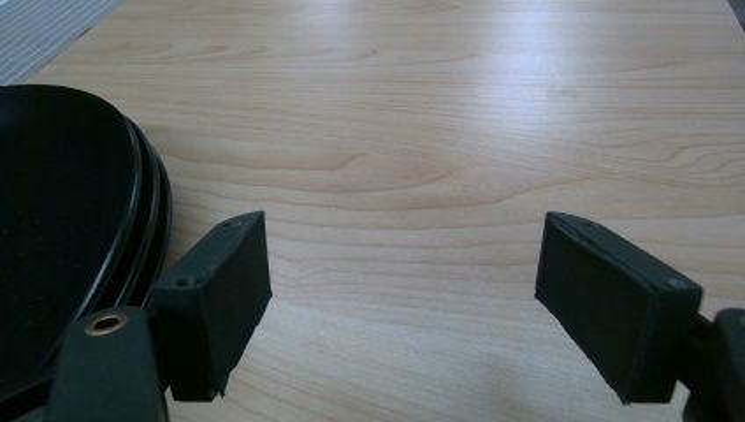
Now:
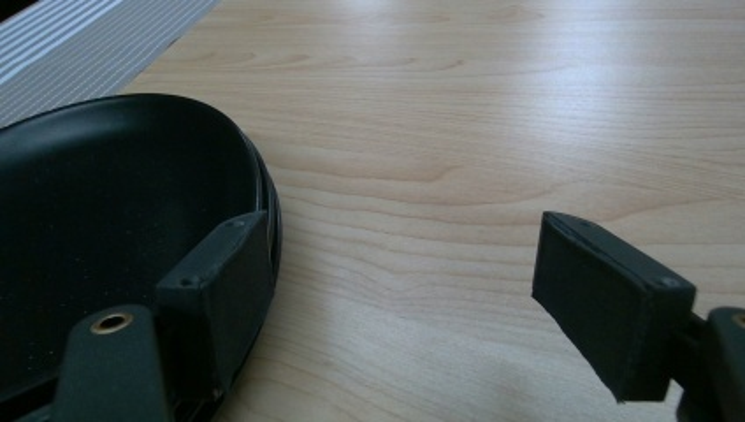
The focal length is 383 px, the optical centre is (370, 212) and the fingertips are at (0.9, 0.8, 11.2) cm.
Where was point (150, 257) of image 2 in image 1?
[28, 257]
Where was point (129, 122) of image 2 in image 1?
[14, 115]
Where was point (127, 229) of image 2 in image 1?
[4, 228]
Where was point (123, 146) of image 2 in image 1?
[12, 142]
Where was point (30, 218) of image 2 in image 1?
out of view
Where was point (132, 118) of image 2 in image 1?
[17, 111]
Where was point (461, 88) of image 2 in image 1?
[375, 78]
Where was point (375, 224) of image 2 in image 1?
[276, 213]
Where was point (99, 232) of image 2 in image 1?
out of view
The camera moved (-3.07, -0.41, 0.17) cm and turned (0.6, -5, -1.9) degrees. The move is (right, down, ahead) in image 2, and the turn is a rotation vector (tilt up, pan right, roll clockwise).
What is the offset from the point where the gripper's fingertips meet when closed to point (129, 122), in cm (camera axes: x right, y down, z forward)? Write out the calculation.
Same point in image 1: (14, 115)
Lens distortion: small
With the camera's turn undone = (14, 115) rotated by (-0.6, 5, 1.9) degrees = (76, 116)
Shift in x = 76 - 129 = -53 px
Pixels from centre = 76 - 370 = -294 px
Depth = (focal length · move right - pixels from centre · move ahead) / shift = (383 · (-3.07) - (-294) · 0.17) / (-53) = (-1175.81 - (-49.98)) / (-53) = -1125.83 / (-53) = 21.2 cm
Right of the camera ≈ -13.5 cm
Down from the camera ≈ -5.1 cm
From the fingertips = (right, down, depth) - fingertips = (-13.5, -5.1, 21.2) - (0.9, 0.8, 11.2) = (-14.4, -5.9, 10.0) cm
Would the fingertips close on that exact spot? no
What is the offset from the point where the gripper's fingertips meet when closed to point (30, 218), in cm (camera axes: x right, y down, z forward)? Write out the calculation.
Same point in image 1: out of view, so can't triangulate
Depth ≈ 19.8 cm
Right of the camera ≈ -17.8 cm
Down from the camera ≈ 0.4 cm
From the fingertips = (right, down, depth) - fingertips = (-17.8, 0.4, 19.8) - (0.9, 0.8, 11.2) = (-18.7, -0.4, 8.6) cm
Would the fingertips close on that exact spot? no
